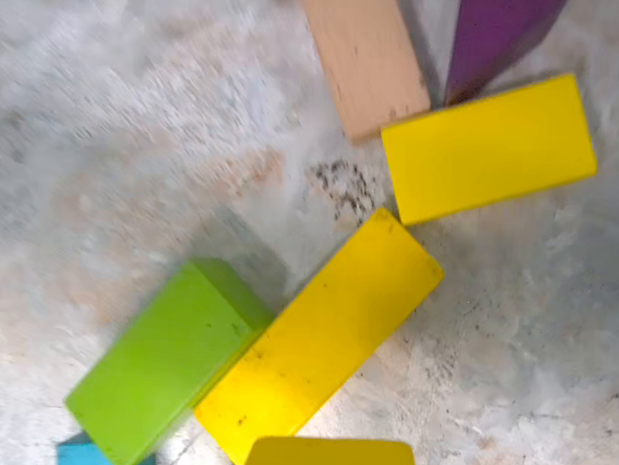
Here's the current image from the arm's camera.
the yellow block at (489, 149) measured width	3.0 centimeters
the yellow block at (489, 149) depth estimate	15.5 centimeters
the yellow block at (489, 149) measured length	6.0 centimeters
